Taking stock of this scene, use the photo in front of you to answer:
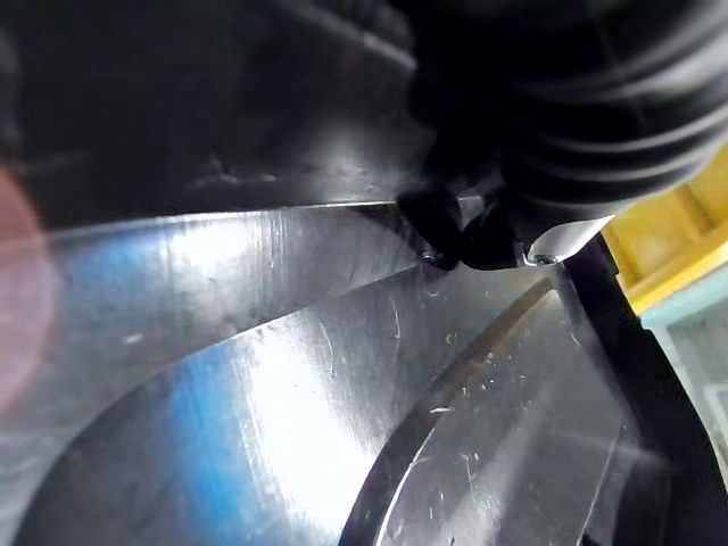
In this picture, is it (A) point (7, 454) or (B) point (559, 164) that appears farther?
(B) point (559, 164)

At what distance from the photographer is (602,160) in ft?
0.23

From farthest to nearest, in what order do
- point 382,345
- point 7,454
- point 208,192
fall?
1. point 382,345
2. point 208,192
3. point 7,454

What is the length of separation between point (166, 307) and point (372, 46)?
2.35 inches

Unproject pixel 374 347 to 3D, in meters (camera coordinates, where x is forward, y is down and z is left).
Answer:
(0.094, 0.017, -0.001)

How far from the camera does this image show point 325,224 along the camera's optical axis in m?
0.09

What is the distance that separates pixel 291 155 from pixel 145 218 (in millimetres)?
31

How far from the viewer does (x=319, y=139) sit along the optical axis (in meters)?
0.07

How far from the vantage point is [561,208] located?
8.4cm

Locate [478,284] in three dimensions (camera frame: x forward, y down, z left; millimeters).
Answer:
(133, 0, -41)

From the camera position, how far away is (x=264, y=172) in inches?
2.94

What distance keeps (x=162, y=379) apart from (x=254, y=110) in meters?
0.05

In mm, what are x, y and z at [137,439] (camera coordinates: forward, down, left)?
(60, 27, 41)

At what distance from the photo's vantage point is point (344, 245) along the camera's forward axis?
9.2cm

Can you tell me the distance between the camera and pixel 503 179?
0.283 ft

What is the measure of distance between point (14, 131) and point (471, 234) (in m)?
0.11

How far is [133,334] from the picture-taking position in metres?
0.06

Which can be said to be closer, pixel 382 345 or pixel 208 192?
pixel 208 192

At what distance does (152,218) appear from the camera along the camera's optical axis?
6.5cm

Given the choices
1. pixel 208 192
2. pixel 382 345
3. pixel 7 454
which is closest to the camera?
pixel 7 454

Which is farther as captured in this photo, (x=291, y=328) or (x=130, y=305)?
(x=291, y=328)
